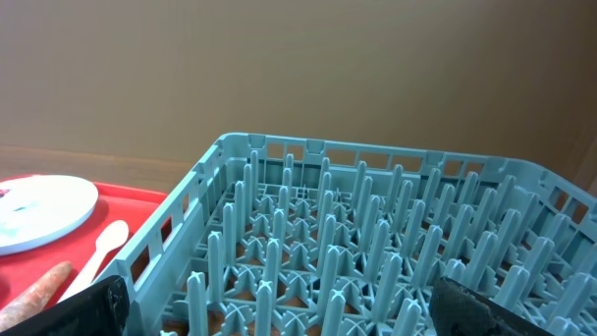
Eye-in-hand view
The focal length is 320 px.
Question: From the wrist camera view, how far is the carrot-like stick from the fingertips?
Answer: approx. 30.3 cm

